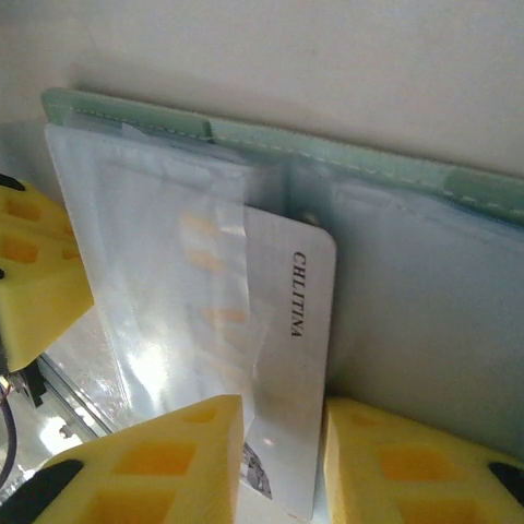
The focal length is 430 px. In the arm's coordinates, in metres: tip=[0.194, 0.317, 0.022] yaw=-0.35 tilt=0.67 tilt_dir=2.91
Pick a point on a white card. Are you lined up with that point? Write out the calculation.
White card: pixel (285, 317)
Spot straight below the gripper: (285, 413)
Gap right in the picture ≈ -0.001 m
Gap up in the picture ≈ 0.026 m
Picture right, in the arm's axes = (cos(yaw), sin(yaw)) = (cos(-0.35), sin(-0.35)) = (0.939, -0.343)
Picture up, in the arm's axes = (-sin(yaw), cos(yaw)) = (0.343, 0.939)
Move = gap right · picture right + gap up · picture up = -0.001 · (0.939, -0.343) + 0.026 · (0.343, 0.939) = (0.008, 0.025) m
Goal = tip + move = (0.194, 0.317) + (0.008, 0.025) = (0.202, 0.342) m
Distance to move = √(0.008² + 0.025²) = 0.026 m
Lined up (within 0.02 m)? 0.026 ≥ 0.02, so no
